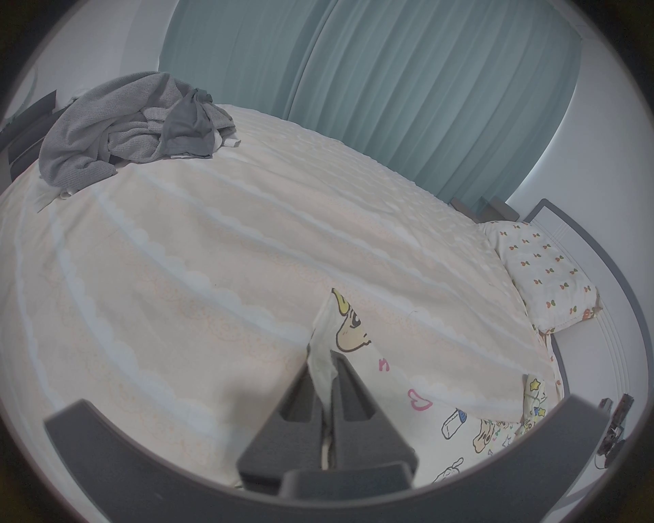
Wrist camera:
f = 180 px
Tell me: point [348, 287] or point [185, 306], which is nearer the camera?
point [185, 306]
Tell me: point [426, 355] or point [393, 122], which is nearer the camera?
point [426, 355]
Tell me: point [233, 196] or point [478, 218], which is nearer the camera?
point [233, 196]
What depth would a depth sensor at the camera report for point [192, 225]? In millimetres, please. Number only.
150
